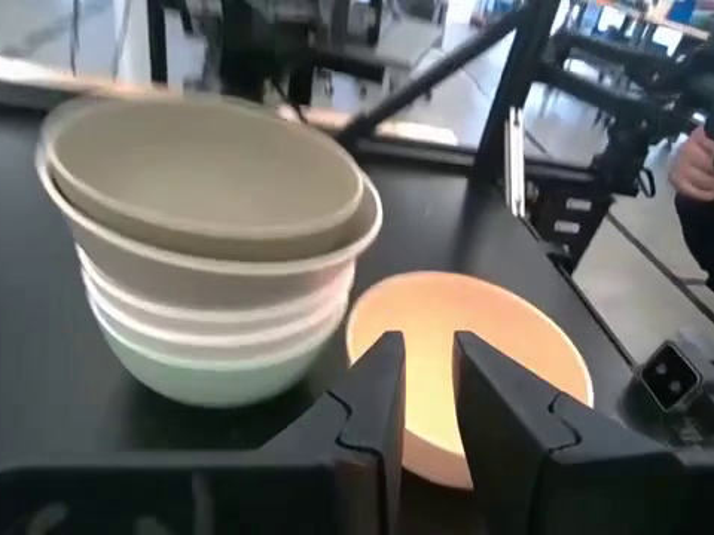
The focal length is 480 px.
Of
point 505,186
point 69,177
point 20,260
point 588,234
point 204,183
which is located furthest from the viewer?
point 588,234

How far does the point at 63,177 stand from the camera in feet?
0.658

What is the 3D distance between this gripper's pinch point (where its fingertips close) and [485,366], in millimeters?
25

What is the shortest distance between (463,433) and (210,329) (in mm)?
163

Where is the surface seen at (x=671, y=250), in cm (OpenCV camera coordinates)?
(177.4, -9.7, 259.2)

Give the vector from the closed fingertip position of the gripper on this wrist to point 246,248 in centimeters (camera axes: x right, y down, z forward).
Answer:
(-6.3, -2.8, 9.7)

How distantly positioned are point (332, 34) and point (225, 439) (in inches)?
14.75

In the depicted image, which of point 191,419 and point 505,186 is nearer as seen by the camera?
point 191,419

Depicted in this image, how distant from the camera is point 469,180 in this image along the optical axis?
679mm

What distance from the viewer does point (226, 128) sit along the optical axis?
1.004 feet

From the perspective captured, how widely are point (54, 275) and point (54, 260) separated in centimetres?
2.0

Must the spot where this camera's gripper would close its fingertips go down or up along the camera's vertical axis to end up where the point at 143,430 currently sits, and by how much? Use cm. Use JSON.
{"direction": "down", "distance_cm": 7.7}

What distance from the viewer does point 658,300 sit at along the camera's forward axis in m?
2.156

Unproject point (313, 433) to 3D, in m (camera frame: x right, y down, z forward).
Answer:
(-0.006, 0.022, 0.063)

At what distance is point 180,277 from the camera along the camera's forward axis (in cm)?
20.5

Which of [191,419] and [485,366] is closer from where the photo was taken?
[485,366]

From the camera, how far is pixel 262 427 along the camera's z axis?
1.004 ft

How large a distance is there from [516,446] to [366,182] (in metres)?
0.224

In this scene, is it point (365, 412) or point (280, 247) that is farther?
point (280, 247)

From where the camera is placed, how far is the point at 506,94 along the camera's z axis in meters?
0.653

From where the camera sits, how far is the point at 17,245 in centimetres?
40.1

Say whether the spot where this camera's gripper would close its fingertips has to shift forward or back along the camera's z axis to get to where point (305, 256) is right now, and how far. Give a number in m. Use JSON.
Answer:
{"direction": "forward", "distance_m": 0.116}

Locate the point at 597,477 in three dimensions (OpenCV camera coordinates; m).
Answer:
(0.024, 0.021, 0.046)

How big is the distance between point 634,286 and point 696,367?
2.169 m

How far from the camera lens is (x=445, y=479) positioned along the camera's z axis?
0.245 meters

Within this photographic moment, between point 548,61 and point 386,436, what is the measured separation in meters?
0.707

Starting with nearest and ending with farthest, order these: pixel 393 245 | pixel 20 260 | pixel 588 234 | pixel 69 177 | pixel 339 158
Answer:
pixel 69 177, pixel 339 158, pixel 20 260, pixel 393 245, pixel 588 234
